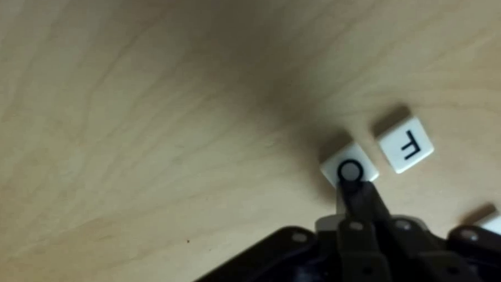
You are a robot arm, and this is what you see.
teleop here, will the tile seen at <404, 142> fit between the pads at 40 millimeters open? Yes
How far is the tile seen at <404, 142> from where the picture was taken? That's 6.5 inches.
